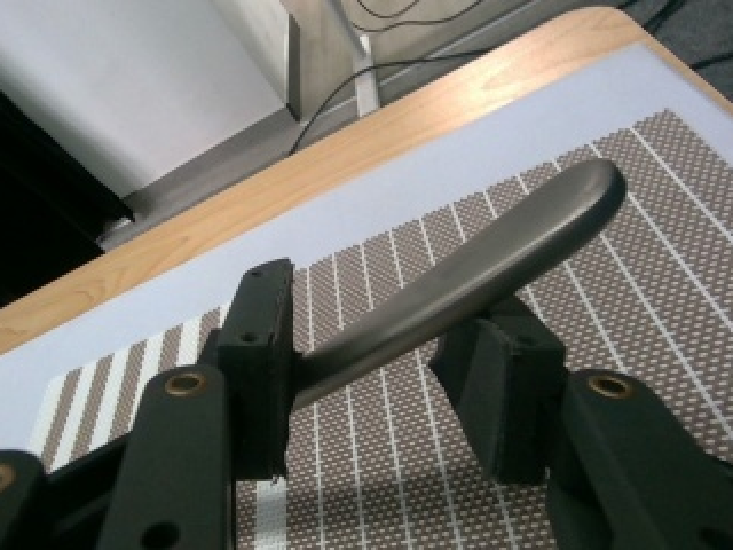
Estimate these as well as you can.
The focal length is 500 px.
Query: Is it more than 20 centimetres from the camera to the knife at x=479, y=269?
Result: no
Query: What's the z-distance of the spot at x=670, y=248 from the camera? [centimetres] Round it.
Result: Approximately 15 centimetres.
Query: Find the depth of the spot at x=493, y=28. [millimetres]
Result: 1479 millimetres or so.
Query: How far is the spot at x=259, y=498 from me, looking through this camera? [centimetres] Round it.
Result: 16 centimetres, roughly.
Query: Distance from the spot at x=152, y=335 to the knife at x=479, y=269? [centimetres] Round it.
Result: Estimated: 20 centimetres.
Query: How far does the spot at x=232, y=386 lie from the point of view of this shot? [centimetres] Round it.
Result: Somewhere near 8 centimetres.
